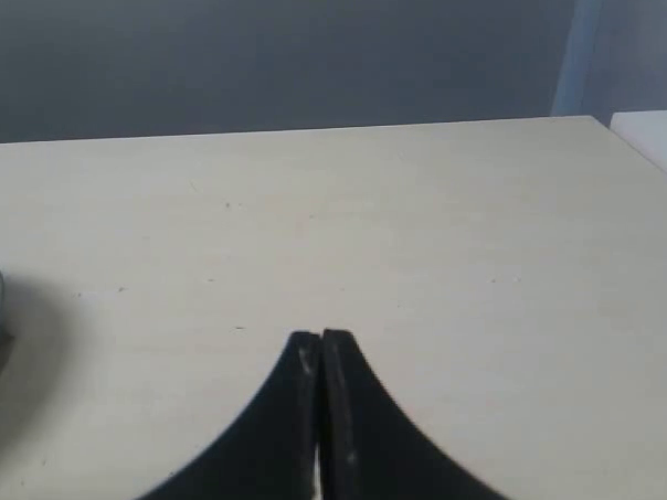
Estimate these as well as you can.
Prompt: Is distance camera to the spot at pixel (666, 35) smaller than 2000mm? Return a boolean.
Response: True

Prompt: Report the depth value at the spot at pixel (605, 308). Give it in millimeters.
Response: 387

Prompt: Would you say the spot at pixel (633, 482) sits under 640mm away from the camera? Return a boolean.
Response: True

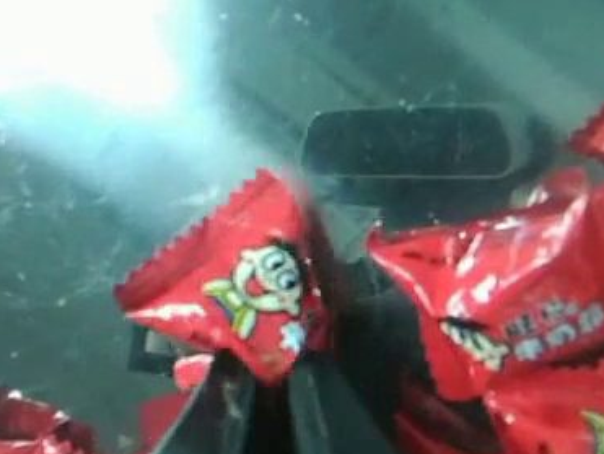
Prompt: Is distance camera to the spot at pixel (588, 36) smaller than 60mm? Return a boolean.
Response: False

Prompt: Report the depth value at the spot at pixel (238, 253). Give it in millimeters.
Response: 112

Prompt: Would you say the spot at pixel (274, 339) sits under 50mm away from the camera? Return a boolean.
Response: False

